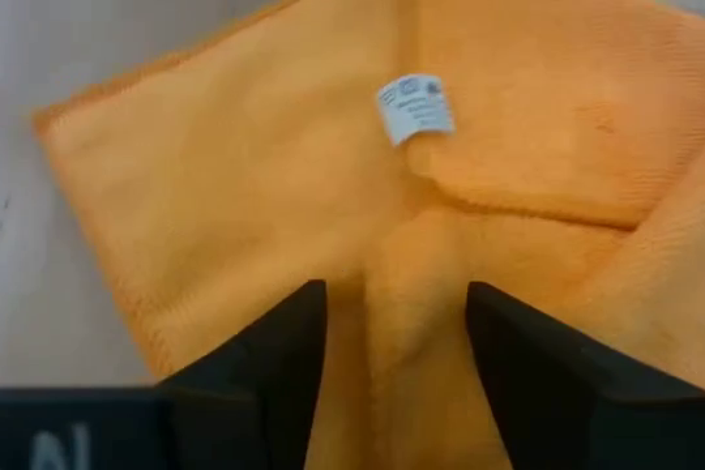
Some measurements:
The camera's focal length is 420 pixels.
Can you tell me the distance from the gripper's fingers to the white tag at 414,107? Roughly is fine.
0.06 m, roughly.
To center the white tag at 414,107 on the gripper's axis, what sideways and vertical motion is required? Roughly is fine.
The gripper should go 0.01 m to the right and 0.05 m up.
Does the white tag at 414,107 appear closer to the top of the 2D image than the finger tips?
Yes.
